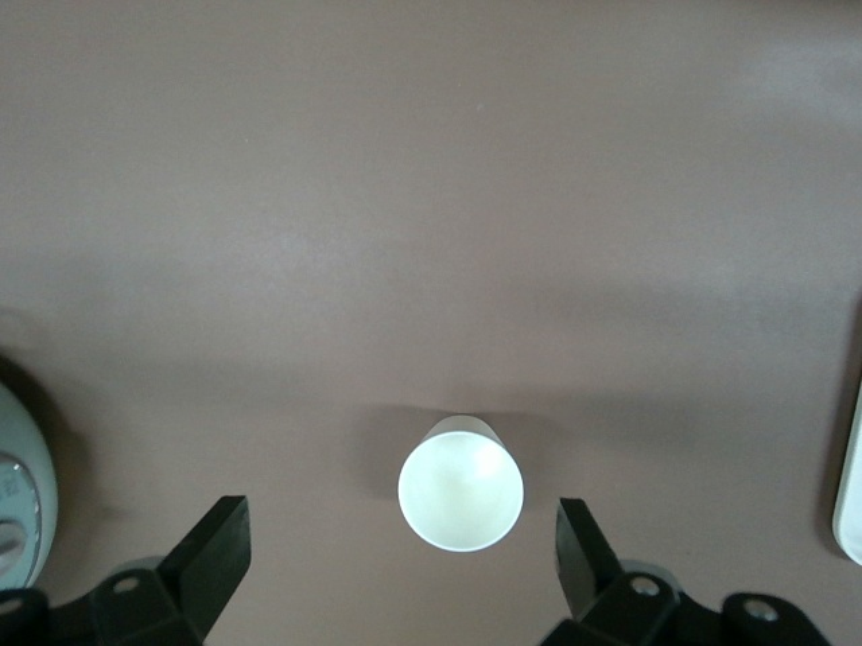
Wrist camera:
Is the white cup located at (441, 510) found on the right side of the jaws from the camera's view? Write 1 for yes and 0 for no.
1
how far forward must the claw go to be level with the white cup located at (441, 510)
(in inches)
7.3
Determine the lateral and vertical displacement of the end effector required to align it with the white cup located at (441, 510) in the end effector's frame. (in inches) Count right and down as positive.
0.5, 3.1
